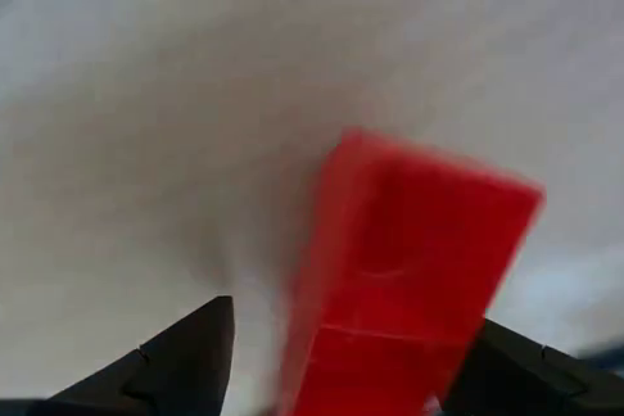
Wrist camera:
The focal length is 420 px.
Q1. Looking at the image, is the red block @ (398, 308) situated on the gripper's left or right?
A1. right

